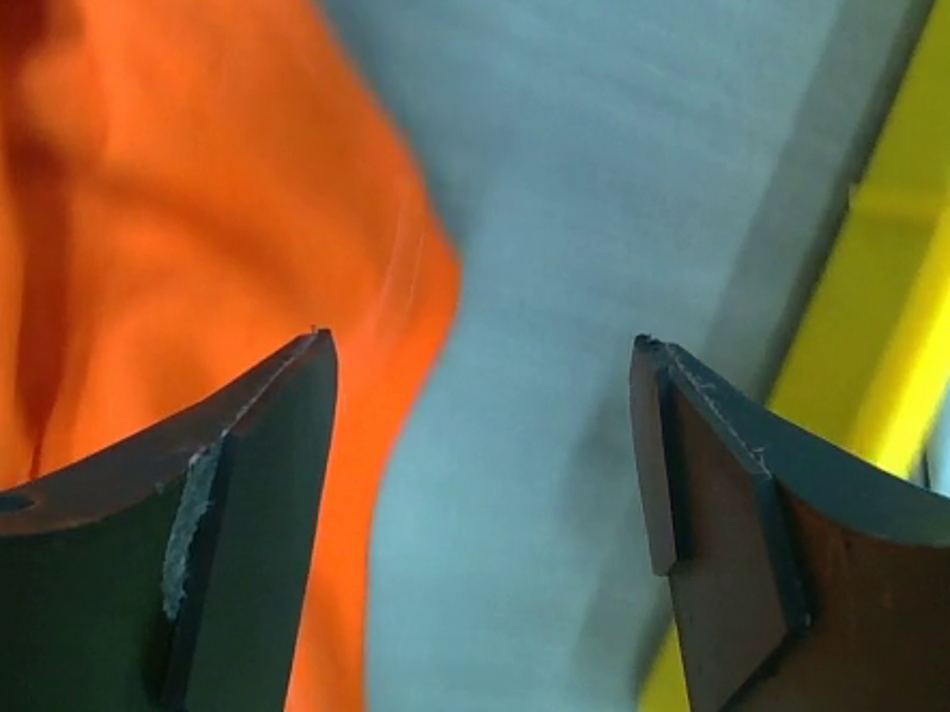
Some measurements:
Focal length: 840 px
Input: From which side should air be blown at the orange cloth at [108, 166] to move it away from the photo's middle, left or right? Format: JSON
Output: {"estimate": "right"}
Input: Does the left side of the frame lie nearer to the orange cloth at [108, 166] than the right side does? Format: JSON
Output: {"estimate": "yes"}
